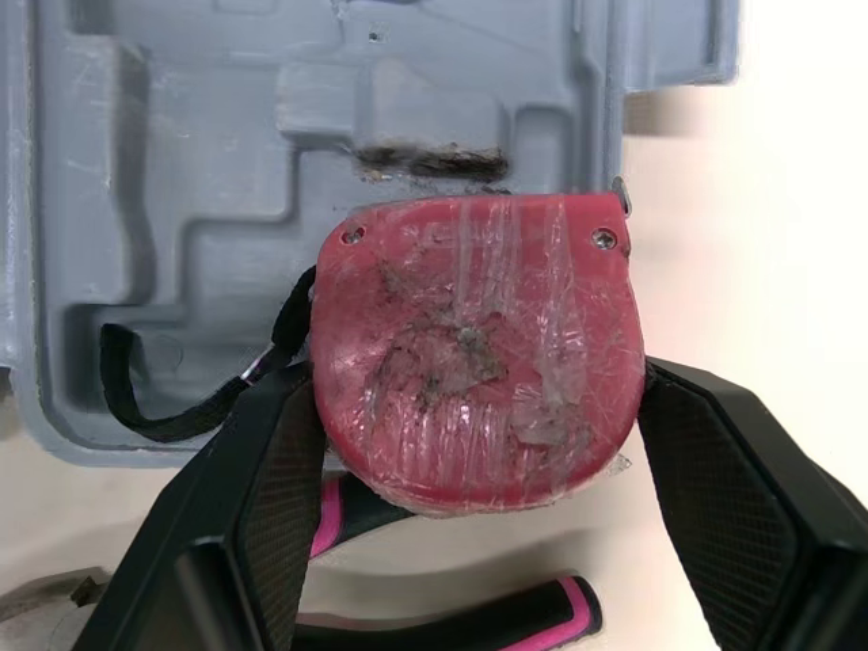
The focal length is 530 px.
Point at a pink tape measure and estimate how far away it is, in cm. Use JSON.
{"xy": [475, 353], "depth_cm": 8.5}
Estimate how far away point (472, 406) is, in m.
0.082
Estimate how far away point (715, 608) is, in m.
0.073
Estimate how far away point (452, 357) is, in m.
0.085
